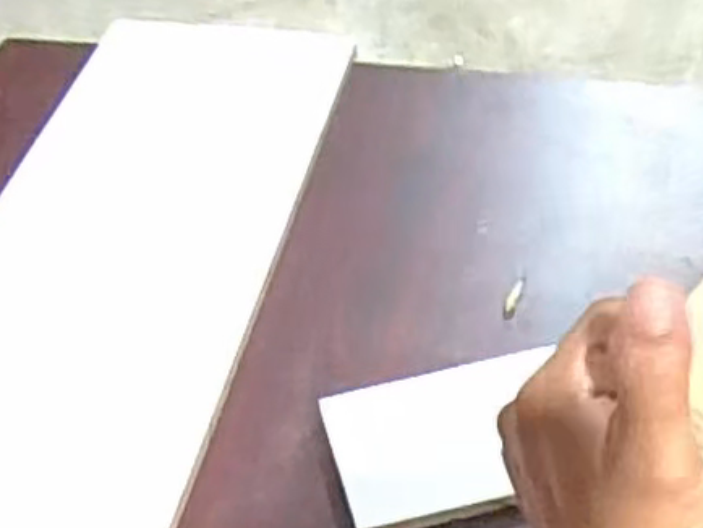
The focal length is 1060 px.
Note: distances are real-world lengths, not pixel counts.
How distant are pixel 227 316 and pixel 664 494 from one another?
76.6cm

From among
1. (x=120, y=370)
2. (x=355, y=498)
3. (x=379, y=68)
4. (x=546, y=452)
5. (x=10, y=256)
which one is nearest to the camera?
(x=546, y=452)

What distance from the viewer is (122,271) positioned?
1.11 metres

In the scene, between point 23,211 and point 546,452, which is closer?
point 546,452

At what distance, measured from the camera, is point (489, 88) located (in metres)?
1.36

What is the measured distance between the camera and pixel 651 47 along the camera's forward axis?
1399 mm

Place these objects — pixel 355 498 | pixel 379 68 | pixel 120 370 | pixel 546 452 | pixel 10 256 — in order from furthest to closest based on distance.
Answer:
1. pixel 379 68
2. pixel 10 256
3. pixel 120 370
4. pixel 355 498
5. pixel 546 452

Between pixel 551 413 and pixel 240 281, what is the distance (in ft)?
2.49

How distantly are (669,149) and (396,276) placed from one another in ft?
1.20

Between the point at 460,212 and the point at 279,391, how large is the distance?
0.31 metres

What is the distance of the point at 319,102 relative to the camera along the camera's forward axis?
1.31 m

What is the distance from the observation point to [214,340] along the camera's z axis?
103.5 cm

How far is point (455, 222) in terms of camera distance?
116.4 cm

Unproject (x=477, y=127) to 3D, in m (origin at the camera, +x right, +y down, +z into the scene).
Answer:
(0.150, -0.163, 1.290)

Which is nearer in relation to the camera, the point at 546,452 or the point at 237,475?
the point at 546,452

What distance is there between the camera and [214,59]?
137.7cm

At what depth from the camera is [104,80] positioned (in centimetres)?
133.0

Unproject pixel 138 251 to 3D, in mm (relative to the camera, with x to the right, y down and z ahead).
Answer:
(-227, -13, 1125)

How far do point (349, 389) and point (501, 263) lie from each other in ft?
0.76

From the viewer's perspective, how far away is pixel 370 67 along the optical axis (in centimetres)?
139.9

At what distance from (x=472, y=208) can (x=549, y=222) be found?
0.280 feet

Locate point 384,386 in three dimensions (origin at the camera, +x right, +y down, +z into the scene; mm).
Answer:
(32, 116, 1007)

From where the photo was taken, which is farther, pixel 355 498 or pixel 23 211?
pixel 23 211
